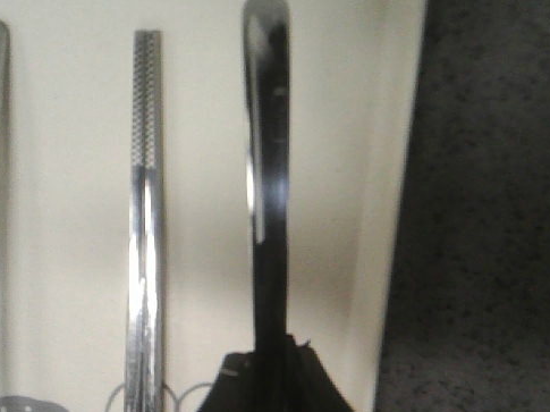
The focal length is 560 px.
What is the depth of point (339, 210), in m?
0.175
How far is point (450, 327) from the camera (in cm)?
18.2
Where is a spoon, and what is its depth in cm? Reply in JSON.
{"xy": [268, 152], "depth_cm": 11.3}
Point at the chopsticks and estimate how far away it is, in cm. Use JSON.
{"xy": [146, 267], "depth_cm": 18.1}
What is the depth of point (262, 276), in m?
0.120
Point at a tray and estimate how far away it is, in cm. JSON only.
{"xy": [396, 186], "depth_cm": 17.5}
